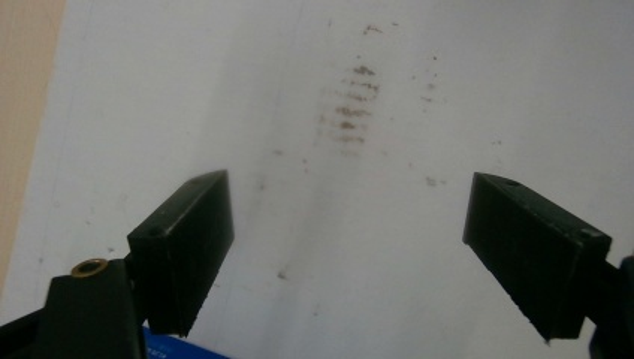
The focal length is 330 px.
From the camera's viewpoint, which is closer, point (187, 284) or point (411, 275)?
point (187, 284)

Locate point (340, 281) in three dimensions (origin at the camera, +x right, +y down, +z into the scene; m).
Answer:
(0.019, 0.084, 0.268)

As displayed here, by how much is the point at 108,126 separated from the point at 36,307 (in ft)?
0.592

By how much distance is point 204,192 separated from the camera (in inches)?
3.42

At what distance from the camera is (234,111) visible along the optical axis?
270 mm

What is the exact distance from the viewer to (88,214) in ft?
0.937

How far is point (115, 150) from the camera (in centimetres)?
28.1

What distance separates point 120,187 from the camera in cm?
28.2

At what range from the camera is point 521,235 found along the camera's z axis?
0.078 meters

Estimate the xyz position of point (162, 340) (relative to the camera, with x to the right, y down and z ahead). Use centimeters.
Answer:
(-13.3, 13.7, 27.6)

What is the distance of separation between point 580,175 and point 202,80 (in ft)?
1.020

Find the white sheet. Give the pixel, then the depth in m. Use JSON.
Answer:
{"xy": [389, 247], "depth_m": 0.263}

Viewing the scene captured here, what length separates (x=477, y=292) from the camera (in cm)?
25.9

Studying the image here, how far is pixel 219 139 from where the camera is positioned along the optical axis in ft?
0.893

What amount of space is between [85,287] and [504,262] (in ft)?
0.315

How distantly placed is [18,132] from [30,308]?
0.161 meters

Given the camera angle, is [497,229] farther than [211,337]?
No

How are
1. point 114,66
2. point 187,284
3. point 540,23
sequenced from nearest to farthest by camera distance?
point 187,284
point 540,23
point 114,66
